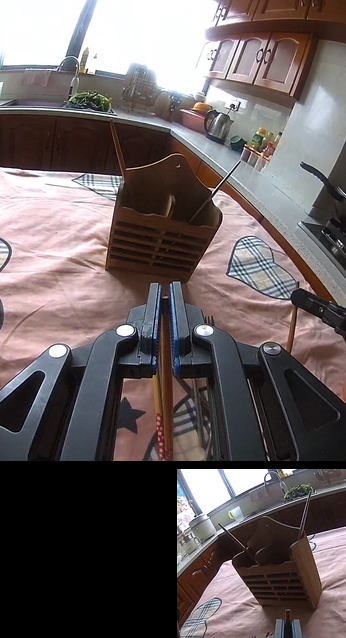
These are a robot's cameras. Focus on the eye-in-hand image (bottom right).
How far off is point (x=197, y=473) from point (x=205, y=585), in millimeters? 1876
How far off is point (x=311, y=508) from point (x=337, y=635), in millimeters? 1216
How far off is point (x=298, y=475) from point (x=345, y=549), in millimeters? 1532
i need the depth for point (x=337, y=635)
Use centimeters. 20.6
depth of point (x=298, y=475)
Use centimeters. 163.5
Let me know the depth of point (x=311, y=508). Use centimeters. 126.3
